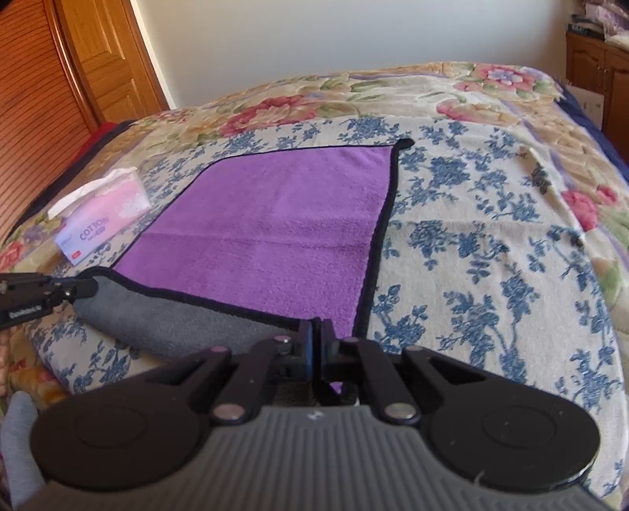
> Guess how far pixel [481, 285] is from the lens. I need it in mm.
181 millimetres.
> Guess how far pixel [181, 311] is from the lens. I need it in mm.
205 millimetres.
> Guess how far pixel [413, 233] is from the lens. I need it in mm.
226 millimetres.
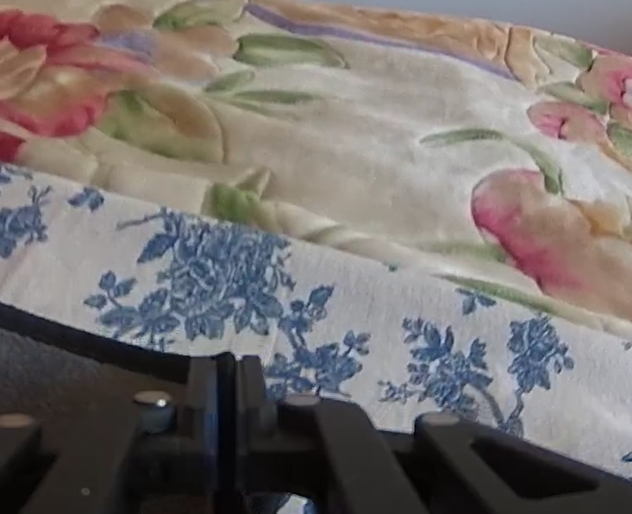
> Guess how far pixel [443, 385] is from the lens. I need it in mm.
231 millimetres.
> Guess how far pixel [558, 324] is from the lens. I need it in mm.
261 millimetres.
> Guess how far pixel [491, 393] is from the lens. I need it in mm.
231 millimetres.
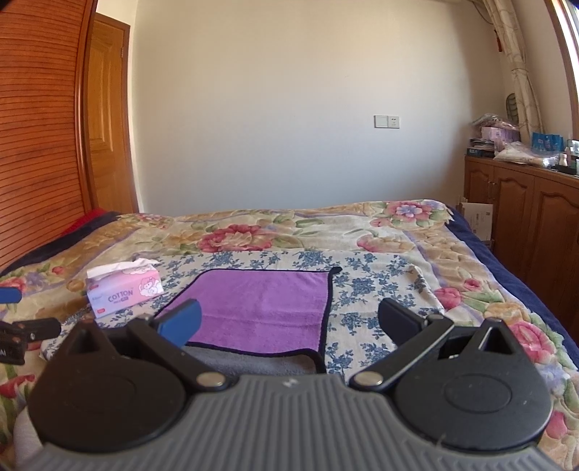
> Guess how far pixel [72, 137] is from the lens. I need it in mm.
800 millimetres.
> Guess how far pixel [497, 150] is from the lens. I need it in mm.
1185 millimetres.
> Guess how far pixel [402, 121] is from the lens. I need it in mm.
1562 millimetres.
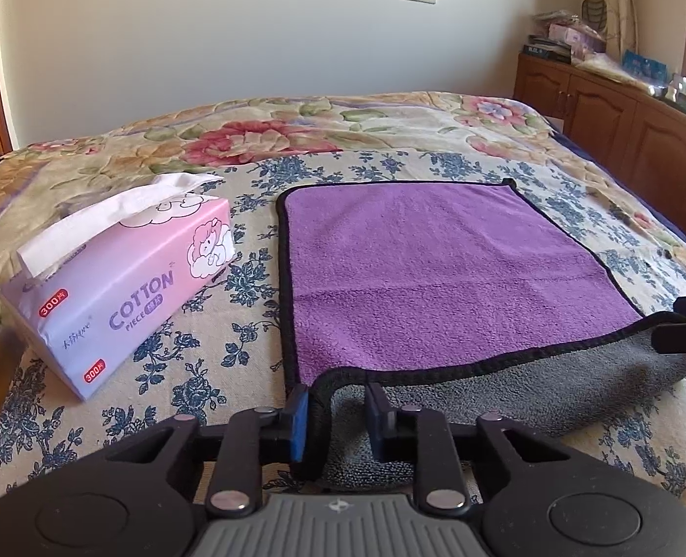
> Guess how far pixel [334, 3] is from the lens. I need it in mm.
1232 millimetres.
> Guess how far pixel [29, 301] is from the lens. I need it in mm.
145 millimetres.
> Guess how far pixel [472, 398] is from the lens. I need it in mm.
166 millimetres.
